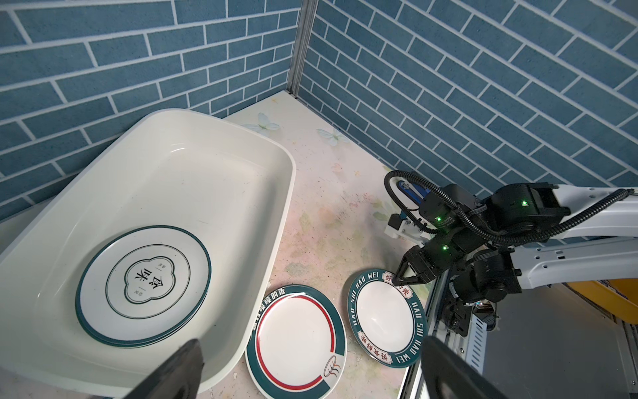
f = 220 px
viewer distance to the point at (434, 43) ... 22.3 inches
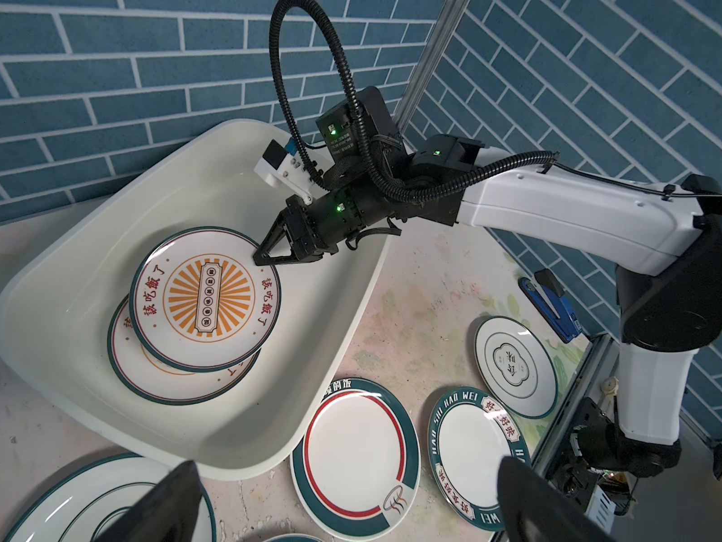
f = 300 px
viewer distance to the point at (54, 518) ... 10.1 inches
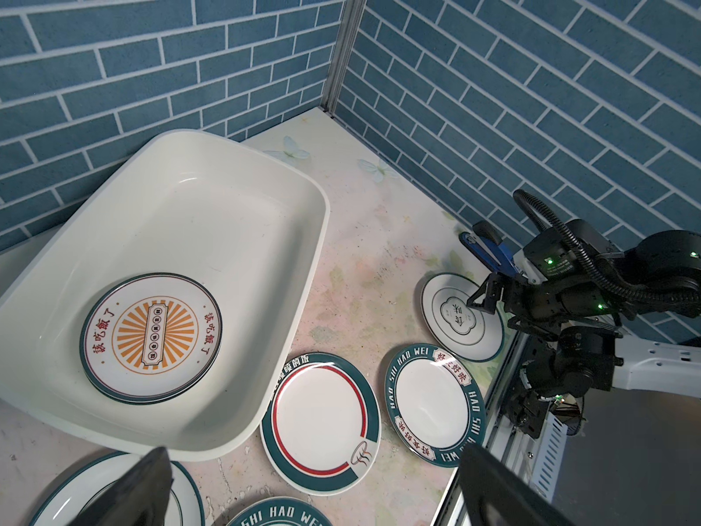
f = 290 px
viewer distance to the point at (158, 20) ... 16.4 inches
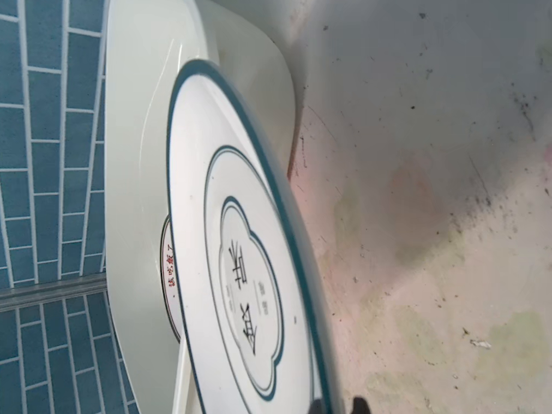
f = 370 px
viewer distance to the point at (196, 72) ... 6.1 inches
